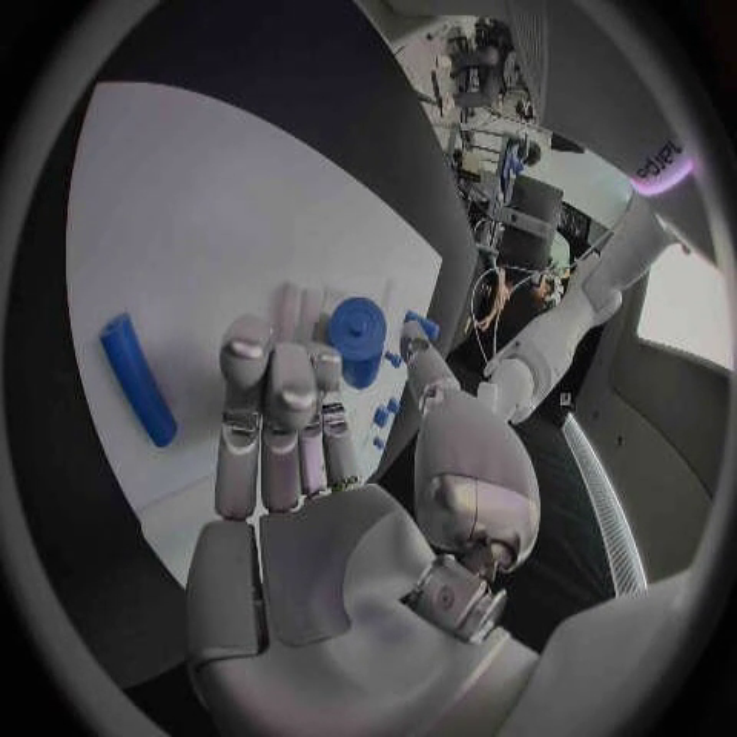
Camera-wise, pixel 498,229 or pixel 547,372, which is closer? Comparing pixel 498,229 with pixel 547,372, the nearer to the camera is pixel 547,372.
Which is the far one, pixel 453,309 or pixel 539,260? Seen from the camera, of pixel 453,309 and pixel 539,260 the further one is pixel 539,260.
How far is pixel 436,258 from me, looking through this camera? [cm] The camera sees pixel 436,258 at a depth of 29.1 centimetres.
